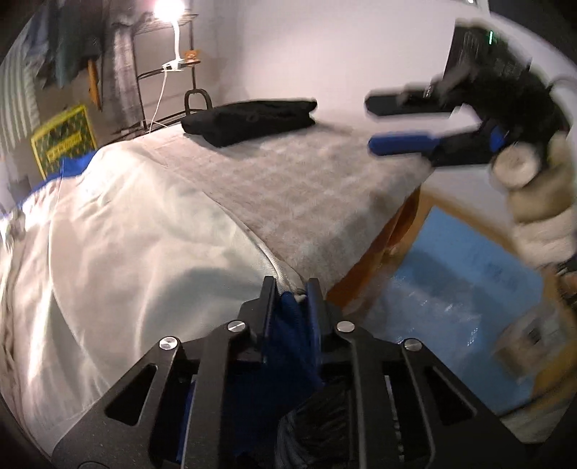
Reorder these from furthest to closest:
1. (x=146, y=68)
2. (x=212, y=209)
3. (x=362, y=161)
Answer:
(x=146, y=68) → (x=362, y=161) → (x=212, y=209)

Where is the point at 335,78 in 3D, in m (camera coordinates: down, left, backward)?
(-0.709, -0.230, -0.867)

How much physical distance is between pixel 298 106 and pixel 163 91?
128.0 centimetres

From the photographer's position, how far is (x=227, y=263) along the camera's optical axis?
140 millimetres

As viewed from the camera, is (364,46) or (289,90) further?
(289,90)

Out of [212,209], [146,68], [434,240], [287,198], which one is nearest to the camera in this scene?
[212,209]

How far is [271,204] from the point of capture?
0.219 meters

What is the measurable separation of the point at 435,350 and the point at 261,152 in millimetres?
535

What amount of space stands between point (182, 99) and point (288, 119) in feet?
4.262

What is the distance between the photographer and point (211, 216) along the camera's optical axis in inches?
6.59

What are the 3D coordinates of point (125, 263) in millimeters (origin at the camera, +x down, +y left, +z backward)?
(33, 138, -147)

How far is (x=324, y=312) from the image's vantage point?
0.089 metres

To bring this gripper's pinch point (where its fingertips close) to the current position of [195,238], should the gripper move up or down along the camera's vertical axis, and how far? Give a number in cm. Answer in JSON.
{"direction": "up", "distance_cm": 2.5}

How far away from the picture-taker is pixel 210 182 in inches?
10.09

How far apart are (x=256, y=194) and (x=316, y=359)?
0.189 meters

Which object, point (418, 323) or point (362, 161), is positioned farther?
point (418, 323)

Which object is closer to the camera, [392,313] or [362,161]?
[362,161]

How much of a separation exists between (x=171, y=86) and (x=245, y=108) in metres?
1.196

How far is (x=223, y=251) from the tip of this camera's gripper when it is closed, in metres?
0.052

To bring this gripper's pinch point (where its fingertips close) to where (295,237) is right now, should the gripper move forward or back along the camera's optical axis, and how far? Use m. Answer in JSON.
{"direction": "forward", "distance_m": 0.052}

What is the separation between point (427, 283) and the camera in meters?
0.488

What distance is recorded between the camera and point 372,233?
8.68 inches

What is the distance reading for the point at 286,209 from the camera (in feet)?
0.698

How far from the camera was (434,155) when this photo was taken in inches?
4.21

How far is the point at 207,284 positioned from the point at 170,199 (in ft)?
0.336

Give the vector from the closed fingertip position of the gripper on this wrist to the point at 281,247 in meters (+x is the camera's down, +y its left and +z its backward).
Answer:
(-0.018, 0.005, -0.040)

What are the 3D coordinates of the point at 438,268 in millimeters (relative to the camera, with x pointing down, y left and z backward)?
(126, -440, -523)
